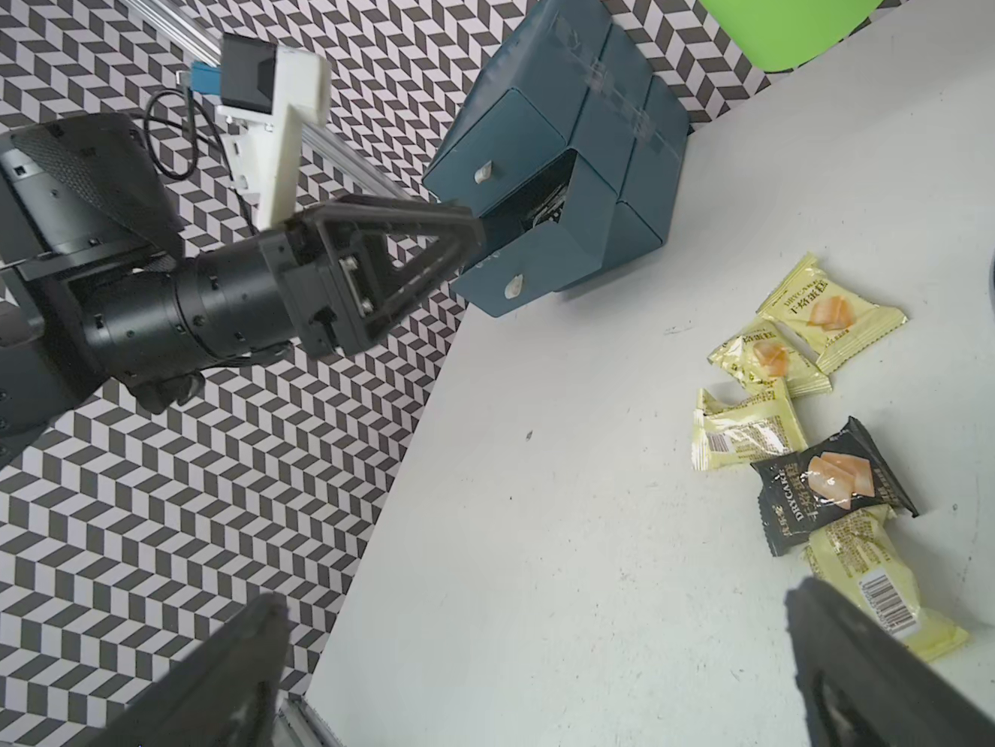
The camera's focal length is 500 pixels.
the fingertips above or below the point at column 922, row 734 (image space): above
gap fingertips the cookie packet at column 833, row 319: 314 millimetres
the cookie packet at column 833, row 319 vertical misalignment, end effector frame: 60 millimetres down
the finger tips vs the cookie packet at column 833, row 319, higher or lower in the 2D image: lower
